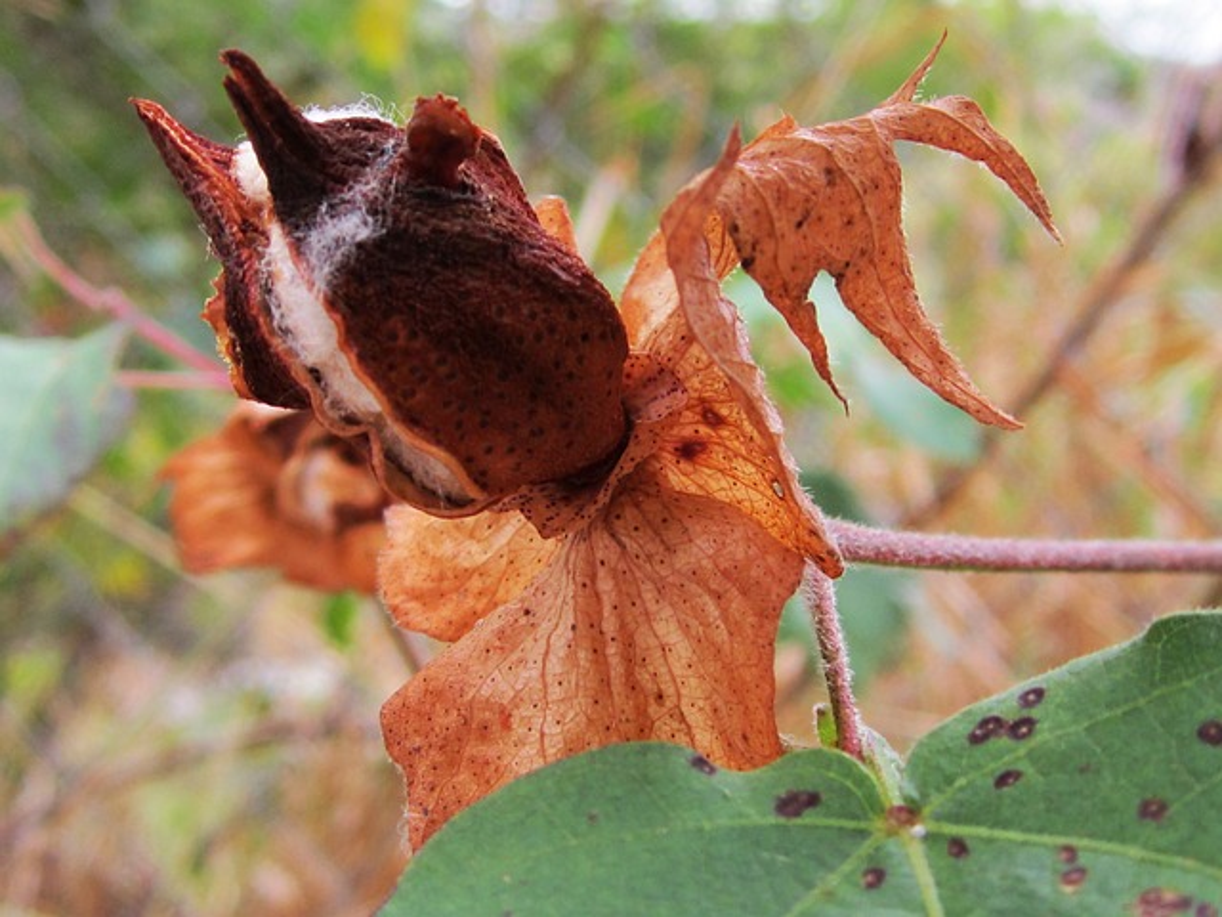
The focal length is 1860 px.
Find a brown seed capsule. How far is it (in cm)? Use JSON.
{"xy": [403, 293], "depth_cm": 11.1}
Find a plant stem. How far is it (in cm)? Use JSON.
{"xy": [833, 660], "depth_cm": 11.6}
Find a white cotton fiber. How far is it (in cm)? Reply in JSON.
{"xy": [314, 316], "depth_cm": 11.1}
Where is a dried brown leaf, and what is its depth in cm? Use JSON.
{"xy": [604, 654], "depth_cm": 12.5}
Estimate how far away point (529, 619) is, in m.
0.127
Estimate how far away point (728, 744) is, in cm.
12.0
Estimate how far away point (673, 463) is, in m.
0.127
